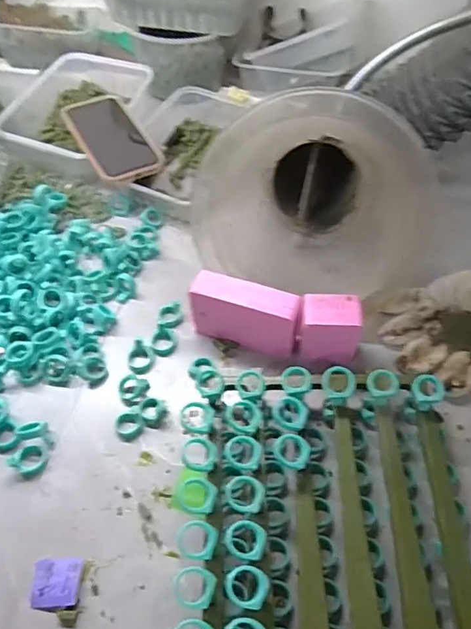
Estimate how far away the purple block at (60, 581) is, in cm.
40.8
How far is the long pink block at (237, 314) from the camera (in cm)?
50.6
